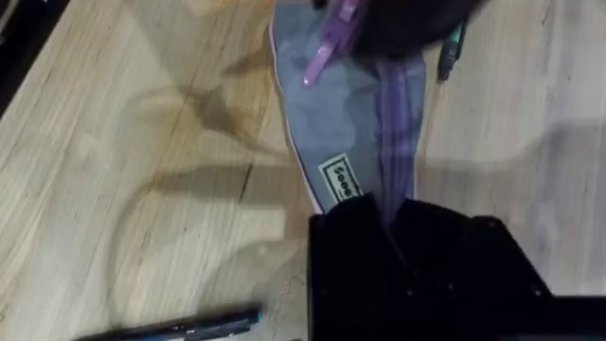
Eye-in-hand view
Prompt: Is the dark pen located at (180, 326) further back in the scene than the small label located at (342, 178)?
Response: Yes.

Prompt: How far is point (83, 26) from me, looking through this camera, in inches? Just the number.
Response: 11.0

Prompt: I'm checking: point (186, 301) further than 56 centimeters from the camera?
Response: No.

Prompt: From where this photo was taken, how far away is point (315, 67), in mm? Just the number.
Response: 203

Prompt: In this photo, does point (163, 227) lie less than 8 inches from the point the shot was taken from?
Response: No.

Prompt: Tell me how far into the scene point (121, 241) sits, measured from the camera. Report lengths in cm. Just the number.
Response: 25.6

